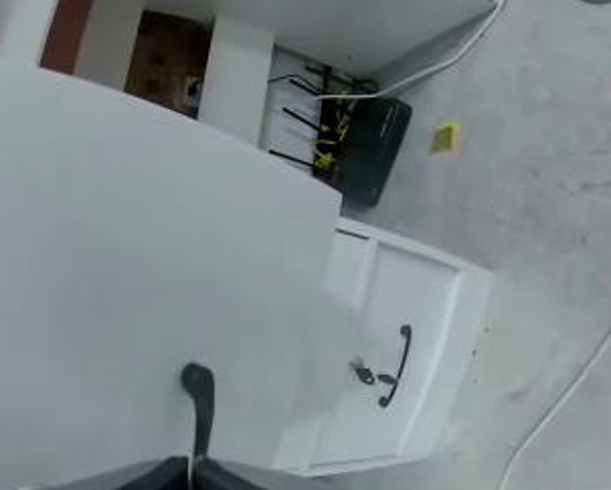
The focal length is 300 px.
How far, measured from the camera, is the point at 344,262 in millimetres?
321

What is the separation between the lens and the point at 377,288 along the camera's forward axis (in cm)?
34.7

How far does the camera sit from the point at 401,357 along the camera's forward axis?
0.379 m

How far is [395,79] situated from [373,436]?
67.6cm

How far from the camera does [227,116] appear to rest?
62.6 centimetres

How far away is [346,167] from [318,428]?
22.00 inches

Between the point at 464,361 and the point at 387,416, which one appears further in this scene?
the point at 464,361

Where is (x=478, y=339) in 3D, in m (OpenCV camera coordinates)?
(0.268, 0.128, 0.460)

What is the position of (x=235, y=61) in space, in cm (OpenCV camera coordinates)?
(-12.0, -38.5, 61.3)

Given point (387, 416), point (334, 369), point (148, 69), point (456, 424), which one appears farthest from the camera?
point (148, 69)

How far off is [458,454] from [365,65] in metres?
0.769

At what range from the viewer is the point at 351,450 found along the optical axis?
13.90 inches

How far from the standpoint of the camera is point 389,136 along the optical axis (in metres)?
0.641

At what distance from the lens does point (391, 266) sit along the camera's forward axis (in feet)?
1.169

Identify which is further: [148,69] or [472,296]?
[148,69]

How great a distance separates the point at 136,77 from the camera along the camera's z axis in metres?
0.613

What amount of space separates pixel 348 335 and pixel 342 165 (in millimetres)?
496

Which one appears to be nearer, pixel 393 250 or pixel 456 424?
pixel 393 250

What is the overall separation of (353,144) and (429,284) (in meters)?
0.422

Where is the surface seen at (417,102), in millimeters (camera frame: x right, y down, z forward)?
(231, -282, 635)

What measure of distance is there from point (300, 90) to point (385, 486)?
0.838m

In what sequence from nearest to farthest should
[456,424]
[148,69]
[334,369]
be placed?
[334,369]
[456,424]
[148,69]

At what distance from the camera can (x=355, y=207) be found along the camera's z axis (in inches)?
28.25
